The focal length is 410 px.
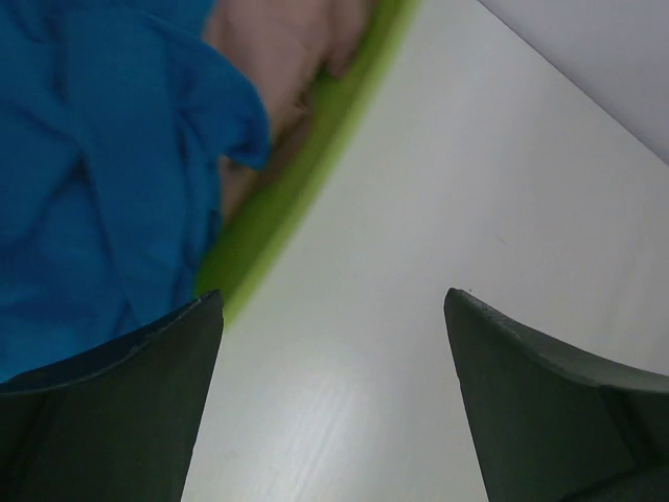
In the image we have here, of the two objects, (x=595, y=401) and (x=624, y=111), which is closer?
(x=595, y=401)

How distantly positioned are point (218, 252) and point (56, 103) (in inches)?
4.59

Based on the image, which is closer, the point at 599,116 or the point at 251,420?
the point at 251,420

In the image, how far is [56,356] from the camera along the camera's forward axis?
0.192 meters

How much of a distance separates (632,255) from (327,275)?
0.329 metres

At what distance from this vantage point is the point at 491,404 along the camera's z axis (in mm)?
108

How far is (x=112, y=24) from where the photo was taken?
0.674ft

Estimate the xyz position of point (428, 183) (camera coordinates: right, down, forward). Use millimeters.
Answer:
(77, -60, 348)

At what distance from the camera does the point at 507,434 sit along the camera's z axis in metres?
0.098

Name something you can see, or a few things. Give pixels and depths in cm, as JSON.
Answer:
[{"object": "blue t-shirt", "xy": [94, 188], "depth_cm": 20.6}, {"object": "pale pink t-shirt", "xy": [282, 52], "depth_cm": 27.1}]

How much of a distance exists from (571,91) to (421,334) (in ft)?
0.936

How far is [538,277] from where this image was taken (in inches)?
14.98

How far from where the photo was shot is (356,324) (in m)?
0.324

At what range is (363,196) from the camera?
0.330 metres

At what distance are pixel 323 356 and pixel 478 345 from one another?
0.693ft

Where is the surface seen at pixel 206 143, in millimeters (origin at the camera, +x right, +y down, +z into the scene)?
(-78, -66, 242)

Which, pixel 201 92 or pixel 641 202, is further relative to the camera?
pixel 641 202

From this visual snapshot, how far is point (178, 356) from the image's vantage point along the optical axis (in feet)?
0.358
